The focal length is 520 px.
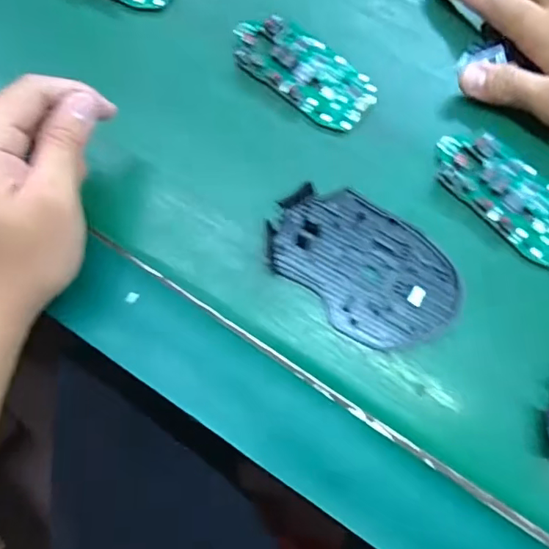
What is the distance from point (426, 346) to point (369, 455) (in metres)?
0.069

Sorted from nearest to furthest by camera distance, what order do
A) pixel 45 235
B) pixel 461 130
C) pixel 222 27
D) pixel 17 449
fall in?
1. pixel 45 235
2. pixel 461 130
3. pixel 222 27
4. pixel 17 449

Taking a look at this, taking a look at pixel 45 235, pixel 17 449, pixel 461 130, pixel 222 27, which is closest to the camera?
pixel 45 235

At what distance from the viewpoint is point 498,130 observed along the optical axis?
1.073ft

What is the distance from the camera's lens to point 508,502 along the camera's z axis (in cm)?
28.5

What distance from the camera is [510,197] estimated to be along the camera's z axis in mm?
312

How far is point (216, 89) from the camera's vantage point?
35.2 centimetres

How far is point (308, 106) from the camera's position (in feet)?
1.085

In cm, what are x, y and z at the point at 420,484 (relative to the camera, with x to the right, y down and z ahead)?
(7.8, 11.3, 28.1)

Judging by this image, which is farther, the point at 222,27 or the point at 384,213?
the point at 222,27

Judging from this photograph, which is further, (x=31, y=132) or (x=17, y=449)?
(x=17, y=449)

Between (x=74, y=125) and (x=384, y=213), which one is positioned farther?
(x=384, y=213)

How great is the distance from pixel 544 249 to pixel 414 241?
7.6cm

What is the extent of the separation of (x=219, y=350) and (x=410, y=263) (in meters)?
0.121

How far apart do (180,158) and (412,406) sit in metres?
0.208

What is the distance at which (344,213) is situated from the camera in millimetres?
314

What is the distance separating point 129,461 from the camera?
0.462 meters

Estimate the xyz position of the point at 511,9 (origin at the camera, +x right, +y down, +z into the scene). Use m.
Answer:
(0.144, -0.161, 0.319)

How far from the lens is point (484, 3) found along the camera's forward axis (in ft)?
1.069

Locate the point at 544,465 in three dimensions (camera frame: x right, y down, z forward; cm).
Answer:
(14.7, 10.4, 28.4)

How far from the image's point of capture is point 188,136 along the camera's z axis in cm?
34.3

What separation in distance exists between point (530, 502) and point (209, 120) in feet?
0.975

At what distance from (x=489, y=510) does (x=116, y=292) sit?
23.8 cm
